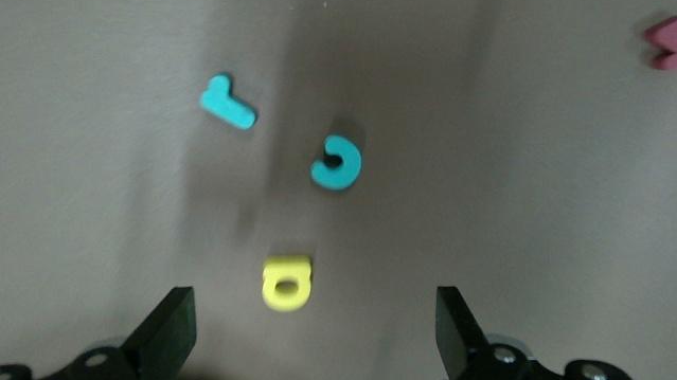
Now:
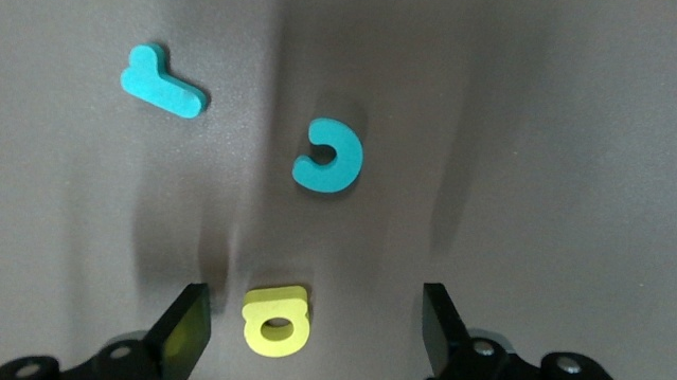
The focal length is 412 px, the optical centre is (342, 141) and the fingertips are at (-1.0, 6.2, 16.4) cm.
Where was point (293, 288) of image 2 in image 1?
[301, 258]
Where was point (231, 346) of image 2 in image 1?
[250, 300]
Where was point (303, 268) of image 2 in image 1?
[310, 242]
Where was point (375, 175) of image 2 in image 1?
[368, 178]
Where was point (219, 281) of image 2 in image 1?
[247, 248]
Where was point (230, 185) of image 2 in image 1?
[264, 179]
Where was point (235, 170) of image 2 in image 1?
[269, 168]
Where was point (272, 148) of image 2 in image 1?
[297, 153]
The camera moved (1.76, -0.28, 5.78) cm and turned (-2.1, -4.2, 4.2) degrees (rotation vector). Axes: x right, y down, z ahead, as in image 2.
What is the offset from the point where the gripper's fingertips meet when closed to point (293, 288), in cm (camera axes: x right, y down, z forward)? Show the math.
In image 1: (301, 258)
Lens distortion: small
With the camera's turn undone = (301, 258) rotated by (2.1, 4.2, -4.2) degrees = (340, 243)
Parallax in x = 340 - 293 = 47 px
Pixels from centre = 340 - 342 = -2 px
Depth = (focal length · move right - pixels from centre · move ahead) / parallax = (412 · 1.76 - (-2) · 5.78) / 47 = (725.12 - (-11.56)) / 47 = 736.68 / 47 = 15.7 cm
Right of the camera = (x - centre x) · depth / focal length = (293 - 342) · 15.7 / 412 = -1.9 cm
Down from the camera = (y - centre y) · depth / focal length = (288 - 141) · 15.7 / 412 = 5.6 cm
Offset = (right, down, depth) - fingertips = (-1.9, 5.6, 15.7) - (-1.0, 6.2, 16.4) = (-0.9, -0.6, -0.7) cm
Between the fingers? yes
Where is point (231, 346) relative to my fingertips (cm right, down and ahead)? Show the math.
In image 1: (250, 300)
Lens distortion: small
With the camera's turn undone = (250, 300) rotated by (2.1, 4.2, -4.2) degrees = (293, 286)
Parallax in x = 293 - 231 = 62 px
Pixels from centre = 293 - 342 = -49 px
Depth = (focal length · move right - pixels from centre · move ahead) / parallax = (412 · 1.76 - (-49) · 5.78) / 62 = (725.12 - (-283.22)) / 62 = 1008.34 / 62 = 16.3 cm
Right of the camera = (x - centre x) · depth / focal length = (231 - 342) · 16.3 / 412 = -4.4 cm
Down from the camera = (y - centre y) · depth / focal length = (346 - 141) · 16.3 / 412 = 8.1 cm
Offset = (right, down, depth) - fingertips = (-4.4, 8.1, 16.3) - (-1.0, 6.2, 16.4) = (-3.4, 1.9, -0.1) cm
Between the fingers? no
